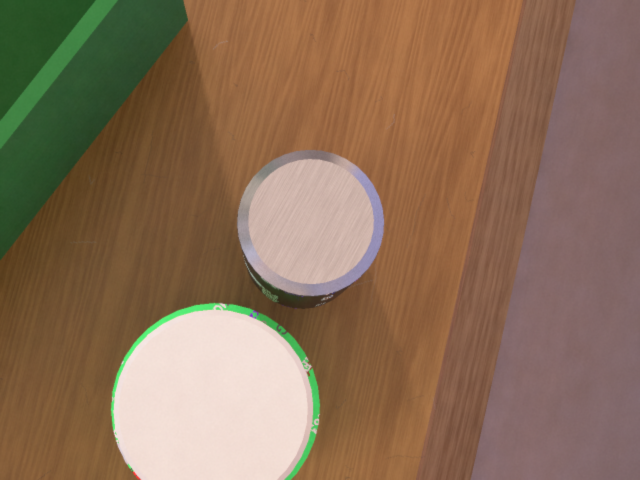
Roughly how far is the jar near [215, 398] from the can near [309, 227] in the actual scene? Use a full sentence.
=> The jar near [215, 398] and the can near [309, 227] sit about 2.7 inches from each other.
Roughly how far is the spot at [385, 61] from the spot at [130, 418] in the actual scene? Use a full sentence.
=> The spot at [385, 61] and the spot at [130, 418] sit about 9.2 inches from each other.
Roughly how far is the spot at [162, 56] from the spot at [279, 420] in the actual scene? Use a full sentence.
=> The spot at [162, 56] and the spot at [279, 420] sit about 8.6 inches from each other.
Roughly how far is the spot at [144, 1] from the spot at [526, 83] in the actual scene? Use a full sentence.
=> The spot at [144, 1] and the spot at [526, 83] sit about 43.2 inches from each other.
Which is nearer in depth, the can near [309, 227] or the spot at [525, 399]? Use a full sentence.
=> In the comparison between the can near [309, 227] and the spot at [525, 399], the closer to the camera is the can near [309, 227].
What's the distance to the jar near [215, 398] from the camera position? Use a full sentence.
=> The jar near [215, 398] lies at roughly 17.7 inches from the camera.
